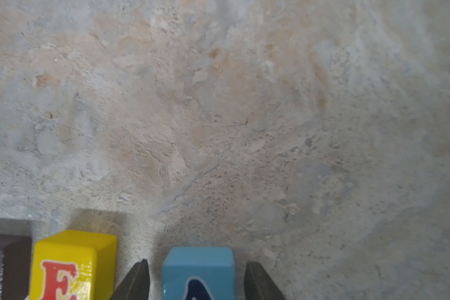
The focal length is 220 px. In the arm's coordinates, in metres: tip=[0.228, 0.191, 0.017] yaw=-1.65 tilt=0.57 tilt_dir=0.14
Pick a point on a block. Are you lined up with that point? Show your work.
Block: pixel (198, 268)
Going straight down, the gripper lands at: (198, 272)
Offset right in the image ≈ 0.002 m
Offset up in the image ≈ 0.005 m
Image right, in the arm's axes = (cos(yaw), sin(yaw)) = (cos(-1.65), sin(-1.65)) = (-0.079, -0.997)
Image up, in the arm's axes = (-sin(yaw), cos(yaw)) = (0.997, -0.079)
Move = offset right · image right + offset up · image up = 0.002 · (-0.079, -0.997) + 0.005 · (0.997, -0.079) = (0.005, -0.002) m
New position = tip + move = (0.228, 0.191) + (0.005, -0.002) = (0.233, 0.189) m
Length of the move = √(0.005² + (-0.002)²) = 0.005 m
Lined up (within 0.02 m)? 0.005 < 0.02, so yes
